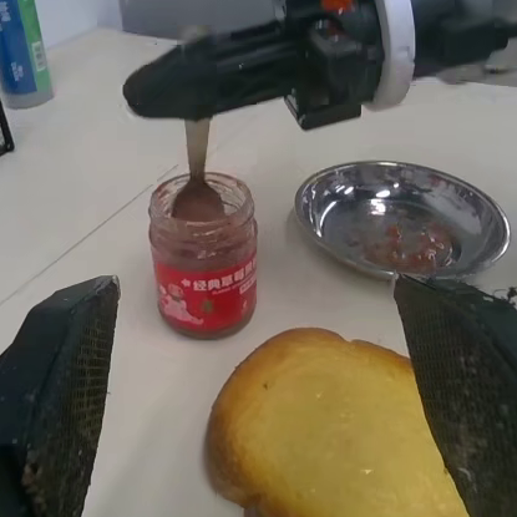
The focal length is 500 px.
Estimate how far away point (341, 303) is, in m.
0.298
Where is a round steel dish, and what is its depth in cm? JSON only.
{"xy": [404, 213], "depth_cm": 36.0}
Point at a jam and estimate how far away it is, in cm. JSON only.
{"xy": [198, 211], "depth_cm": 24.7}
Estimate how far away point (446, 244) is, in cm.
33.0
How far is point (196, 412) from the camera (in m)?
0.241
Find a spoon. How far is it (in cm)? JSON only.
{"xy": [196, 153], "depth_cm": 24.5}
